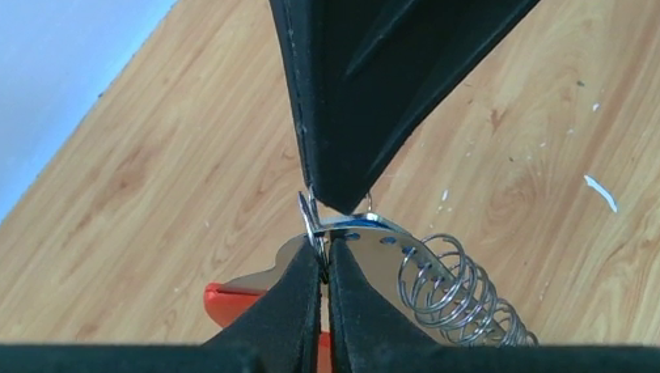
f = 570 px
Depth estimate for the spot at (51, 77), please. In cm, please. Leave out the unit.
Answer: 69.2
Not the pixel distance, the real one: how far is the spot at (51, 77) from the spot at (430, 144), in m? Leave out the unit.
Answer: 0.497
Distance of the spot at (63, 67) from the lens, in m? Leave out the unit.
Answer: 0.700
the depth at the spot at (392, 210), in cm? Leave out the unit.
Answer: 43.8
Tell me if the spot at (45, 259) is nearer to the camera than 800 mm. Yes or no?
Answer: Yes.
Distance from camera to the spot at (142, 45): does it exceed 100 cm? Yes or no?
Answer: No.
